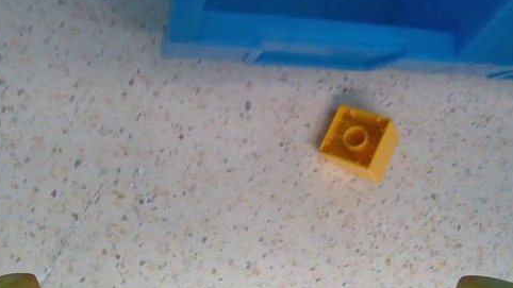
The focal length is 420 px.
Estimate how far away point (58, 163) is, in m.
0.206
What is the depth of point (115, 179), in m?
0.214
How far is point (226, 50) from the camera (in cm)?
18.6
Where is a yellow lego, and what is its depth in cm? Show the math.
Location: (361, 138)
Edge pixels: (329, 128), (392, 155)
Apparent span = √((392 − 329)² + (155 − 128)²) = 69 px
True span ≈ 3.9 cm
Distance = focal length × true span / apparent span = 420 × 3.9 / 69 = 23.7 cm
